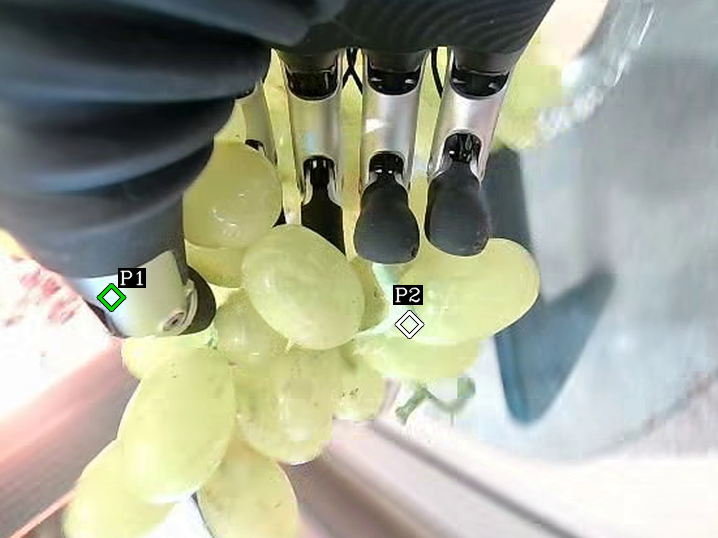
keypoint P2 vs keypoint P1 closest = keypoint P1
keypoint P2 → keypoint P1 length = 3.4 in
